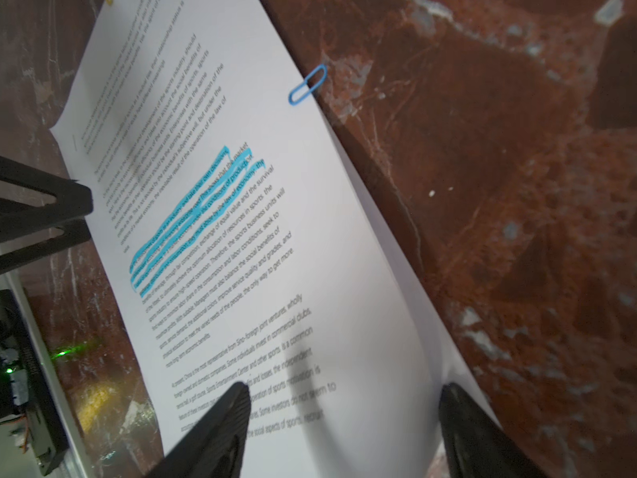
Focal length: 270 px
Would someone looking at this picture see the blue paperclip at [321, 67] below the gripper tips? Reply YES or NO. NO
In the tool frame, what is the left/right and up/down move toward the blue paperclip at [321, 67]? left: 1.0 cm / up: 9.8 cm
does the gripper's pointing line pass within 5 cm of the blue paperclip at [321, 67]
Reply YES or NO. NO
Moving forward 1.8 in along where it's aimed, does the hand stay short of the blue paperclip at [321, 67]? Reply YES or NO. YES
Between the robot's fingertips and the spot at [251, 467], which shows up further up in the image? the robot's fingertips
